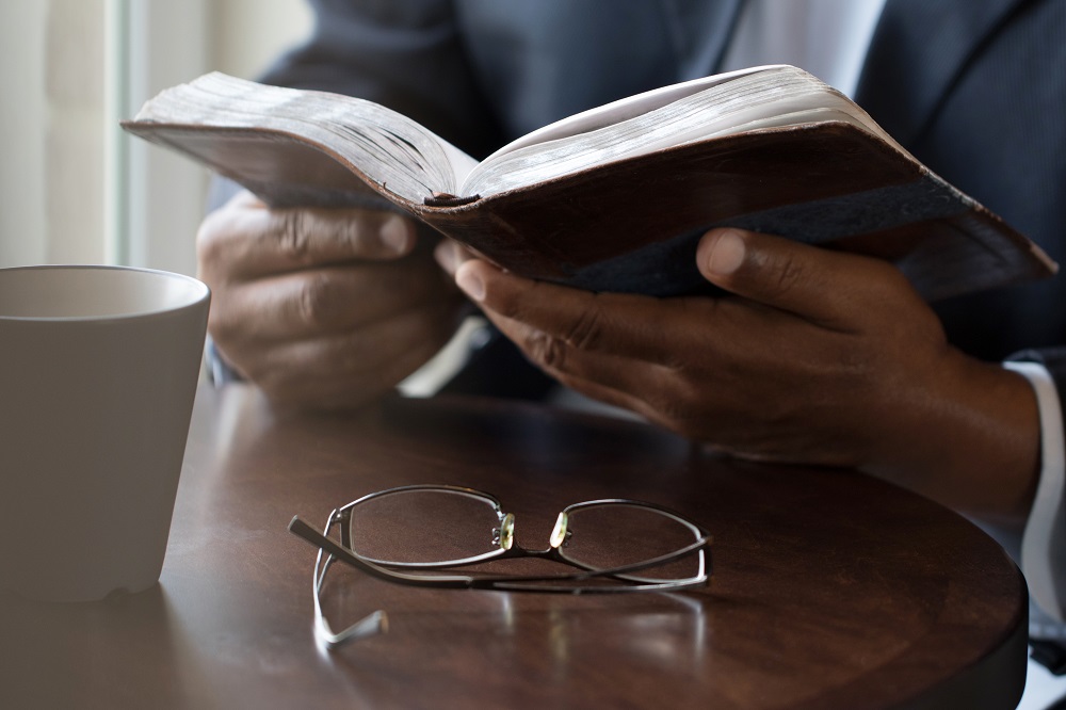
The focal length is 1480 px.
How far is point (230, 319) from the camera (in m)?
0.71
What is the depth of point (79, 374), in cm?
39.7
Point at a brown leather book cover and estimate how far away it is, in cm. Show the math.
Location: (666, 205)
Opposite edges: (129, 128), (1050, 262)
Size in the image = sqrt((1050 - 129)**2 + (262 - 128)**2) = 931 px
Physical size ~ 31.8 cm
Distance from the camera = focal length * physical size / size in the image = 1480 * 31.8 / 931 = 50.6 cm
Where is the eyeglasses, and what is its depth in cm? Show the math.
Location: (487, 536)
Opposite edges: (289, 530), (708, 546)
Size in the image = sqrt((708 - 289)**2 + (546 - 530)**2) = 419 px
Physical size ~ 13.4 cm
Distance from the camera = focal length * physical size / size in the image = 1480 * 13.4 / 419 = 47.3 cm
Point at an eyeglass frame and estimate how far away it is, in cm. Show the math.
Location: (502, 551)
Opposite edges: (313, 570), (710, 554)
Size in the image = sqrt((710 - 313)**2 + (570 - 554)**2) = 397 px
Physical size ~ 11.8 cm
Distance from the camera = focal length * physical size / size in the image = 1480 * 11.8 / 397 = 44.0 cm
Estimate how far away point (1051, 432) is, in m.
0.65
